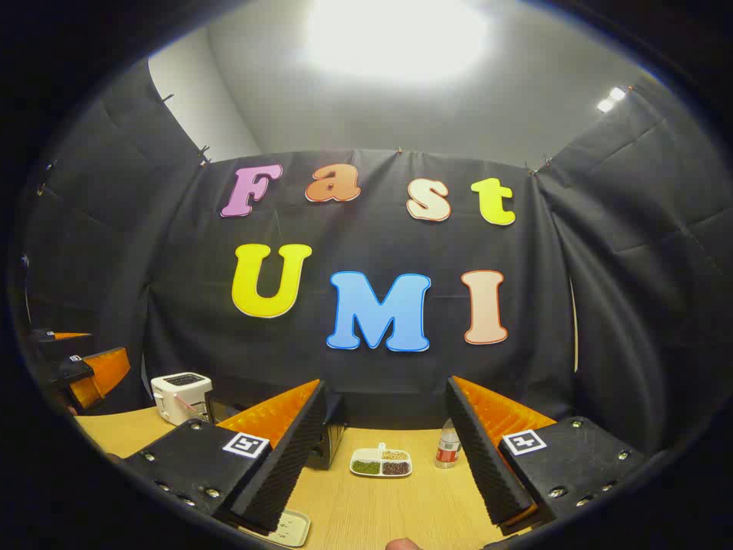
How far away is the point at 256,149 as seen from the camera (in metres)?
2.130

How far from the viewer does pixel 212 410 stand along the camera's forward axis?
447 millimetres

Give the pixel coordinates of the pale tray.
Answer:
(287,527)

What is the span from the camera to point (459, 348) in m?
0.725

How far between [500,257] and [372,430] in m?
0.841

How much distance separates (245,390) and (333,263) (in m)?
0.641

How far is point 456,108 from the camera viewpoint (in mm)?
1544

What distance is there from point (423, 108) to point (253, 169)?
64.75 inches

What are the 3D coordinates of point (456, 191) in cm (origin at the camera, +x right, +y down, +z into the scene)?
(36.3, -39.4, 90.4)

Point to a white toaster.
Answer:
(181, 397)

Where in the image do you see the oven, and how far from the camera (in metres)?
(329, 443), 0.428 metres

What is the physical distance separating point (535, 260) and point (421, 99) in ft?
6.072

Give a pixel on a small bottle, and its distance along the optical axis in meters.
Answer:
[448,444], 0.412 meters

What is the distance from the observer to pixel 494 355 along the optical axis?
2.315 ft

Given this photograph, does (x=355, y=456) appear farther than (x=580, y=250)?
No

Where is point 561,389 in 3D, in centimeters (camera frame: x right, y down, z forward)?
(74.2, 50.2, 61.1)

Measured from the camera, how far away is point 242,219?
0.926 metres

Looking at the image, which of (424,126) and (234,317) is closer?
(234,317)

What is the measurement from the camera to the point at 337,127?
6.543ft

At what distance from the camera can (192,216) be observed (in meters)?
0.954
